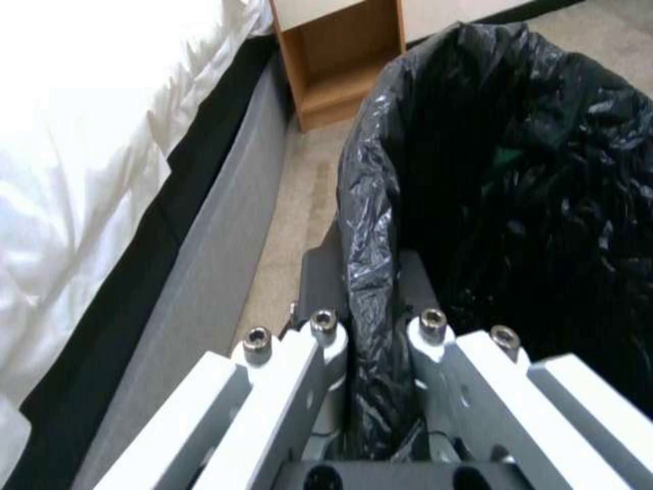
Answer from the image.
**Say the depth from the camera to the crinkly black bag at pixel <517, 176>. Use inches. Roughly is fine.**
About 7 in from the camera.

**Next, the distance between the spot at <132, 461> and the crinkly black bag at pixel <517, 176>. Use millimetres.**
Around 197 mm.

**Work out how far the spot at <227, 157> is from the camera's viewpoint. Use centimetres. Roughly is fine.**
Estimated at 83 cm.

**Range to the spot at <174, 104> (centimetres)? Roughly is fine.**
57 cm.

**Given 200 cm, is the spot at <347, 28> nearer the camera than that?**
yes

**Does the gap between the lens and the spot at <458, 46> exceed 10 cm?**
yes

